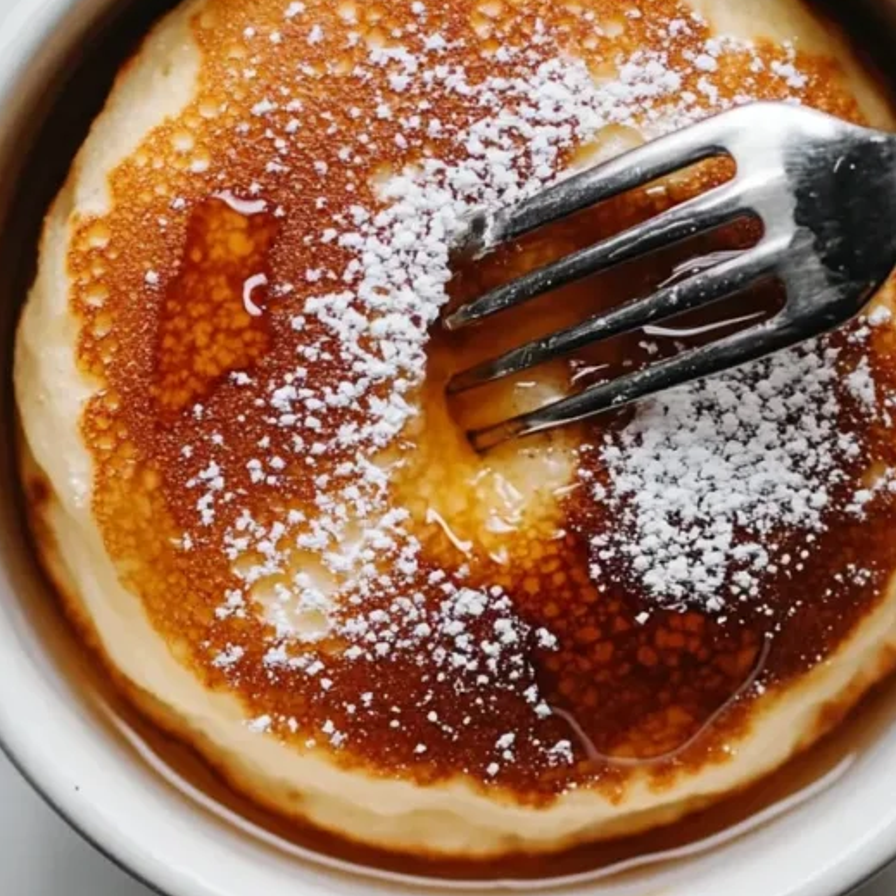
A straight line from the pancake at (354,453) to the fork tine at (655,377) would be 31 millimeters long.
